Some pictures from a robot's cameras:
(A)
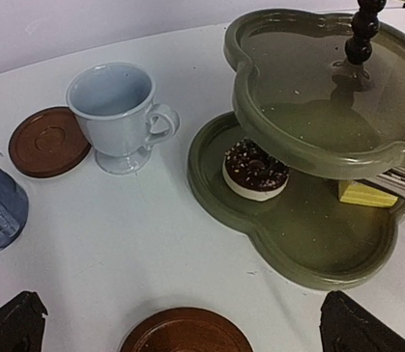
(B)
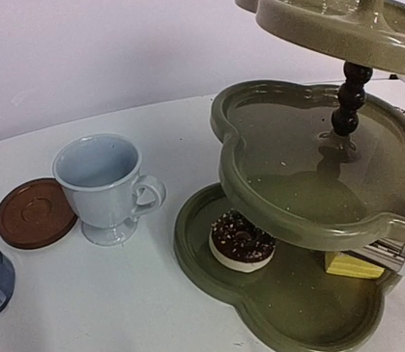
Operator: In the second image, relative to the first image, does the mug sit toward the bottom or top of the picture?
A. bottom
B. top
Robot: A
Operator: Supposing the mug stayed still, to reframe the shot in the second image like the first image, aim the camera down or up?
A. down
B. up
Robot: A
